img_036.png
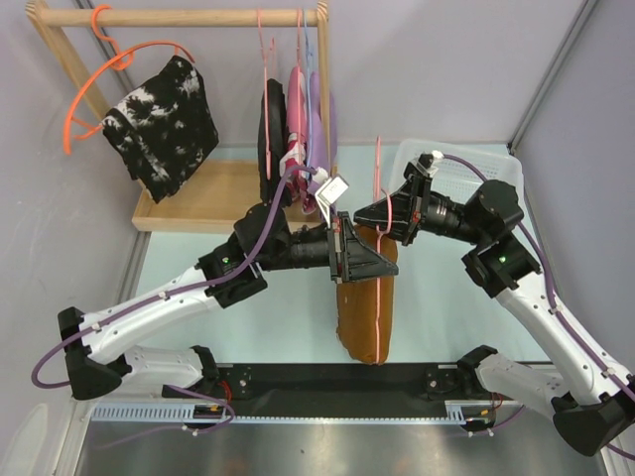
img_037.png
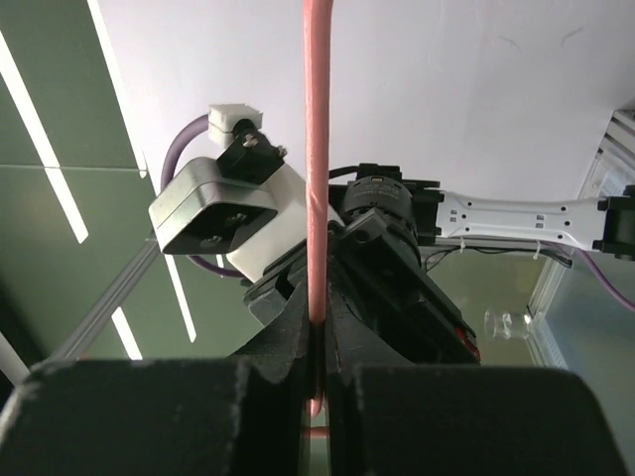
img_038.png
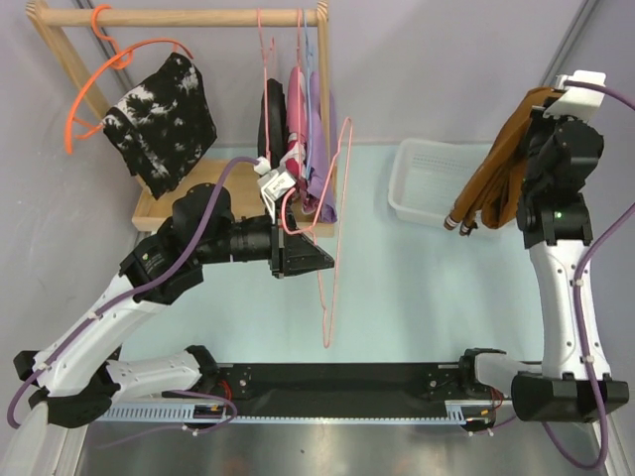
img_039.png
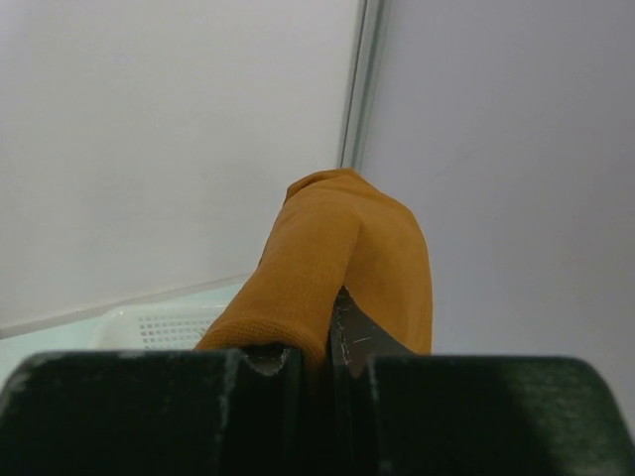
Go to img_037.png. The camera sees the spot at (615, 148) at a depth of 68 cm.
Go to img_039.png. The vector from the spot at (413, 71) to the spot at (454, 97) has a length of 7 cm.
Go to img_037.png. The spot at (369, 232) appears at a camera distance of 18 cm.
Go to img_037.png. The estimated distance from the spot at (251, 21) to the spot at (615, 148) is 68 cm.
